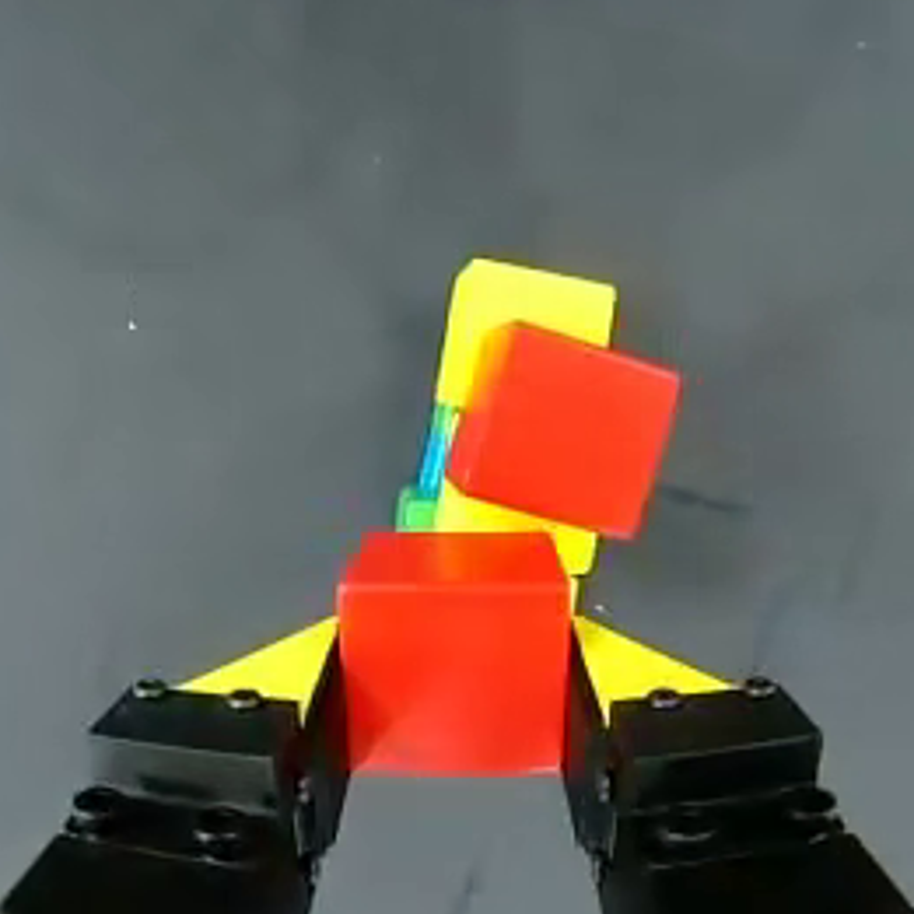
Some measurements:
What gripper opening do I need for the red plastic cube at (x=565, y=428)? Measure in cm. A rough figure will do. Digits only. 3
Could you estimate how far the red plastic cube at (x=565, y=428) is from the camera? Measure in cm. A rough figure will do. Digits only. 12
